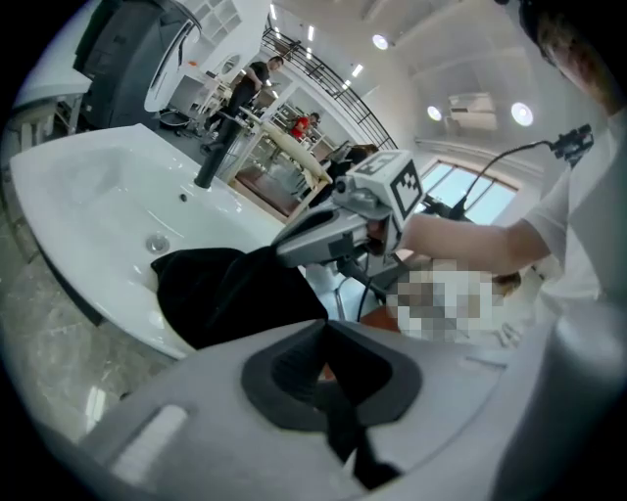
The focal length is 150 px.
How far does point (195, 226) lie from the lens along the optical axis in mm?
304

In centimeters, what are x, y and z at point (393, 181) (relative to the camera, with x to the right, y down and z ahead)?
(7.1, -6.6, 13.0)

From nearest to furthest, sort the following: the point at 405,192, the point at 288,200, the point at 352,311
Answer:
the point at 405,192 → the point at 288,200 → the point at 352,311

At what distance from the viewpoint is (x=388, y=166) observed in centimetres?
13.7

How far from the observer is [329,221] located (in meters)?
0.16

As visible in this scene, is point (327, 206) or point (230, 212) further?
point (230, 212)

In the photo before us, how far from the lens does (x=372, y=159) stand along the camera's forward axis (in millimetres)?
175

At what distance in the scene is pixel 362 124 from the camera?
174.54 inches

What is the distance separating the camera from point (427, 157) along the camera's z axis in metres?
4.53

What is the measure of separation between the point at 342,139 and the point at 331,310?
18.923 feet

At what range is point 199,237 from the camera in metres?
0.32

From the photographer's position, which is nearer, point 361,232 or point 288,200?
point 361,232

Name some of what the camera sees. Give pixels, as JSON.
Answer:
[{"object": "bag", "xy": [230, 293]}]

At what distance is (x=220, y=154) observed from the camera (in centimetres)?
27.4

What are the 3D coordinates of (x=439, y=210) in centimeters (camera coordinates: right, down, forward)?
(52.0, -16.4, 53.9)

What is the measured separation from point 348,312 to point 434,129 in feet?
23.43

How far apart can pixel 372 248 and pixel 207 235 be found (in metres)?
0.38

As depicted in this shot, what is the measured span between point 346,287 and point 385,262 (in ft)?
4.92
